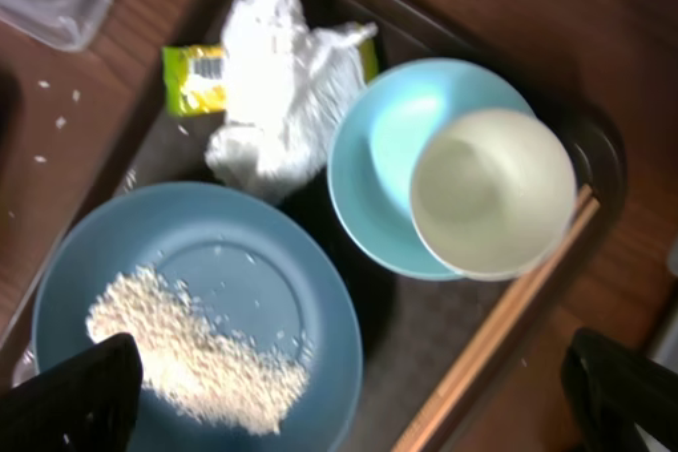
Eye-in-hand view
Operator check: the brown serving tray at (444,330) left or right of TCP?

right

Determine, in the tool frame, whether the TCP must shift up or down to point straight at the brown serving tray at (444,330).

down

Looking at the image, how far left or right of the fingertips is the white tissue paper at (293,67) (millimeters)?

29 millimeters to the left

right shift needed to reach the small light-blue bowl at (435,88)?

yes

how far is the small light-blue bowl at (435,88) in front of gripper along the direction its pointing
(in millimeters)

176 millimeters

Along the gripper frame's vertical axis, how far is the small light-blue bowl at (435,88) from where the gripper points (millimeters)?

33 millimeters up

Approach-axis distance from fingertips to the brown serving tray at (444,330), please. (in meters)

0.16 meters

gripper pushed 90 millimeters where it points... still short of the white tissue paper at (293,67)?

yes

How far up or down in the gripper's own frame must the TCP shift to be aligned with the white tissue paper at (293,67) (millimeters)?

45 millimeters up

